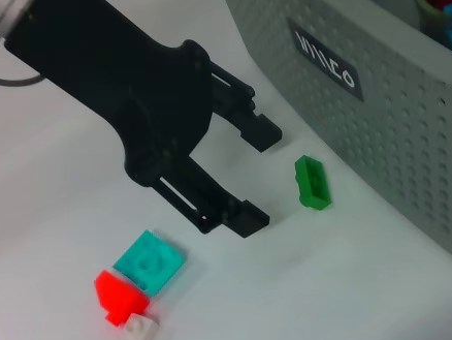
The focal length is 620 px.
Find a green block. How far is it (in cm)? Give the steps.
Location: (311, 182)
Opposite edges: (307, 157), (317, 209)
Size in pixels = sqrt((317 - 307)^2 + (209 - 157)^2) = 53 px
Real size: about 3.4 cm
Depth = focal length * real size / size in pixels = 620 * 3.4 / 53 = 39.8 cm
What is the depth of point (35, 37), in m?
0.246
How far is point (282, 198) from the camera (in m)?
0.391
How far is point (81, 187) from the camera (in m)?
0.441
